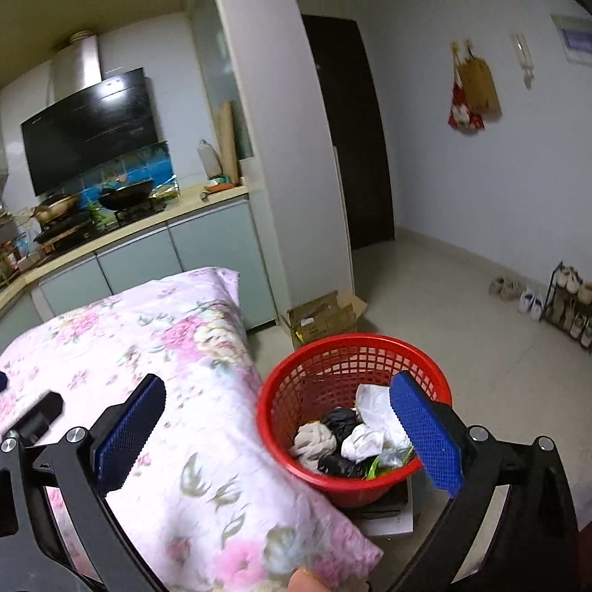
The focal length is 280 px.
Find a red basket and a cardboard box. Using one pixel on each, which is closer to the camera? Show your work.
Red basket: pixel (316, 379), depth ≈ 36.0 cm
Cardboard box: pixel (329, 315), depth ≈ 111.6 cm
Compare the depths: 36.0 < 111.6
Answer: red basket
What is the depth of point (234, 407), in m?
0.268
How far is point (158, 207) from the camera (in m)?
1.294
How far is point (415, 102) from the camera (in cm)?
144.7
